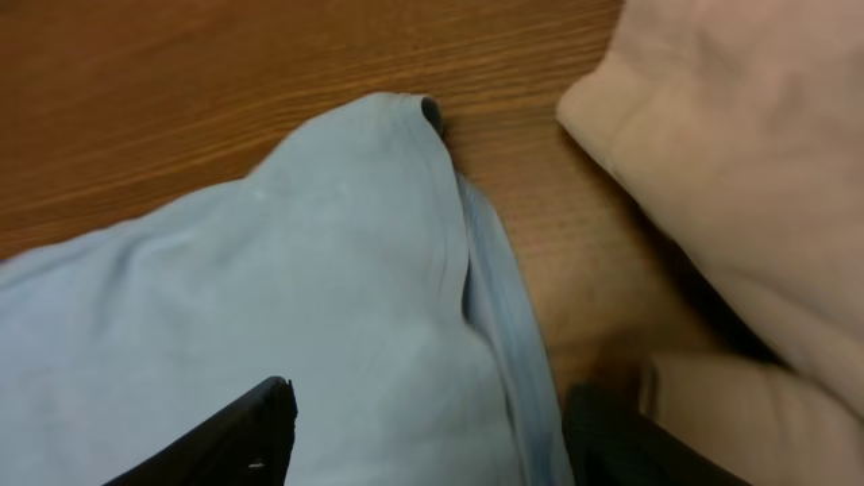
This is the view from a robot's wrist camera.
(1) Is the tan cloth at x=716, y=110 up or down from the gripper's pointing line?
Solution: Go up.
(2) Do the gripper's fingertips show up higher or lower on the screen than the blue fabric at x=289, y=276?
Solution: In the image, the gripper's fingertips appear lower than the blue fabric at x=289, y=276.
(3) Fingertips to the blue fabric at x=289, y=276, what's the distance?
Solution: It measures 12.1 centimeters.
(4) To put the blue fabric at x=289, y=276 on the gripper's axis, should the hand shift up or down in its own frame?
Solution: Go down.
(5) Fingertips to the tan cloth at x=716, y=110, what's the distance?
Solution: It measures 12.0 centimeters.
